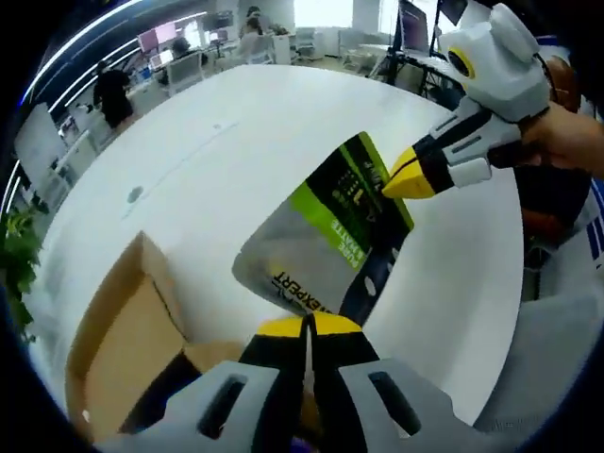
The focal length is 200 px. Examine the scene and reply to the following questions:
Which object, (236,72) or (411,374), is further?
(236,72)

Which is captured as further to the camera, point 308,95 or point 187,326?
point 308,95

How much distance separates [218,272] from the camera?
7.30 inches

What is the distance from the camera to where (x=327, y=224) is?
14.0cm

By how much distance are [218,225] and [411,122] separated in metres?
0.402

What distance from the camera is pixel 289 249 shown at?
0.121 m

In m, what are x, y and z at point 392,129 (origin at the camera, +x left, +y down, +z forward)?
(-0.152, -0.175, 0.315)

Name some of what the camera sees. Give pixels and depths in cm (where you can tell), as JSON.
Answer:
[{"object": "white table", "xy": [226, 142], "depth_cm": 30.6}, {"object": "open brown cardboard shoe box", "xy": [118, 349]}]

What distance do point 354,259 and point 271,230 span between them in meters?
0.073

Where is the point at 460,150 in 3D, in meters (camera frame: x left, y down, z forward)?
(-0.107, -0.053, 0.105)

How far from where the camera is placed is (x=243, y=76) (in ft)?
1.853

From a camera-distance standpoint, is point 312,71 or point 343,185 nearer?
point 343,185

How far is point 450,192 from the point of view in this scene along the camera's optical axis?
0.233 meters

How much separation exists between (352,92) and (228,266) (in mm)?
477

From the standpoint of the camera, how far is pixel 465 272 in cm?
17.2

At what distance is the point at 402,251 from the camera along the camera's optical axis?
0.191 metres

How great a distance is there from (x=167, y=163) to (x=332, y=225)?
34.2 centimetres

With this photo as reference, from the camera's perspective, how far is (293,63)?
3133mm
